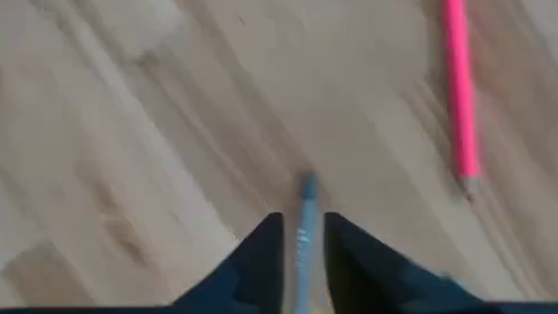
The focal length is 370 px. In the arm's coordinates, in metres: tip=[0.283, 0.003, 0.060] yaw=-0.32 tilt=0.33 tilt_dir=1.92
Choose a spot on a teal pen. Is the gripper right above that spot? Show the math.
Teal pen: at (308, 193)
Where the gripper would land: (325, 189)
Gap right in the image ≈ -0.008 m
Gap up in the image ≈ -0.003 m
Image right, in the arm's axes = (cos(yaw), sin(yaw)) = (cos(-0.32), sin(-0.32)) = (0.949, -0.315)
Image up, in the arm's axes = (-sin(yaw), cos(yaw)) = (0.315, 0.949)
Move = gap right × image right + gap up × image up = -0.008 × (0.949, -0.315) + (-0.003) × (0.315, 0.949) = (-0.009, 0.000) m
Goal = tip + move = (0.283, 0.003) + (-0.009, 0.000) = (0.274, 0.003) m
Length of the move = √((-0.009)² + 0.000²) = 0.009 m
Lined up (within 0.02 m)? 0.009 < 0.02, so yes
